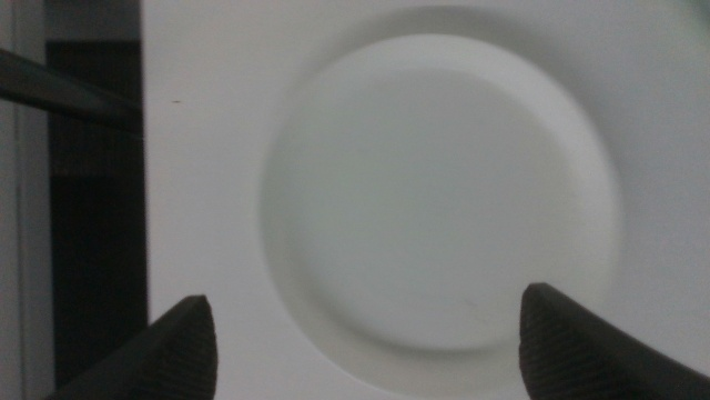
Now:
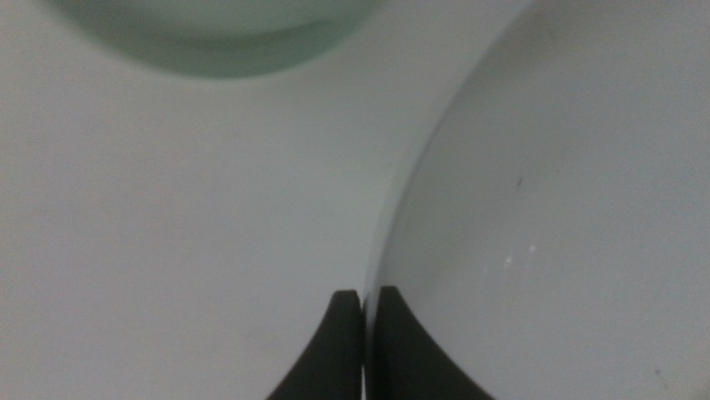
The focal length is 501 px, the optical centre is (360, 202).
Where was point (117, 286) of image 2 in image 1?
[692, 231]
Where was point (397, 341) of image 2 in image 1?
on the gripper
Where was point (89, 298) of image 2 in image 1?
[668, 234]
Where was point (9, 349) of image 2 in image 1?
[599, 256]
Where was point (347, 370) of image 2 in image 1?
on the gripper
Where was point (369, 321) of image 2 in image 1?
on the gripper
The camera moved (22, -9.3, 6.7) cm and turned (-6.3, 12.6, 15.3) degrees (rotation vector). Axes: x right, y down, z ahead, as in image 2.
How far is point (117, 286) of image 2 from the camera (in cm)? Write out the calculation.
In image 1: (692, 231)
Lens distortion: small
With the camera's turn undone = (692, 231) rotated by (6.3, -12.6, -15.3) degrees = (544, 110)
Disparity in x = 544 - 117 = 427 px
Pixels from centre = 544 - 360 = 184 px
Depth = (focal length * move right - pixels from centre * move ahead) / disparity = (501 * 22 - 184 * 6.7) / 427 = (11022 - 1232.8) / 427 = 9789.2 / 427 = 22.9 cm
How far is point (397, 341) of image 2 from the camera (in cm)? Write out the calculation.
In image 1: it moves with the camera, so can't triangulate
Depth ≈ 9.0 cm
